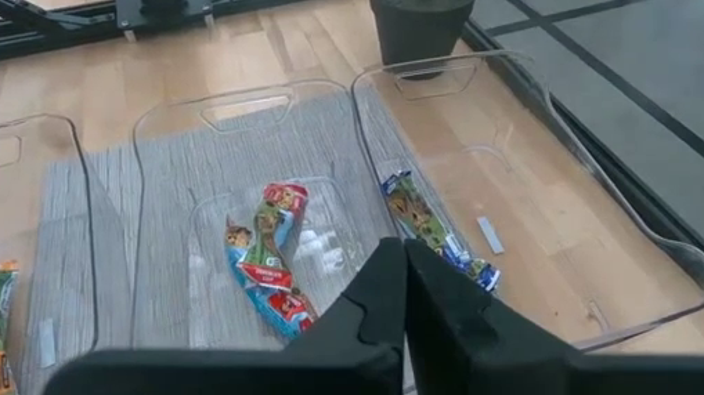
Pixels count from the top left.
point (x=143, y=307) observed depth - 0.36 meters
camera depth of point (x=90, y=25) - 0.59 meters
measured depth of point (x=636, y=243) - 0.39 meters
point (x=311, y=252) compared to point (x=365, y=336), nearer - Point (x=365, y=336)
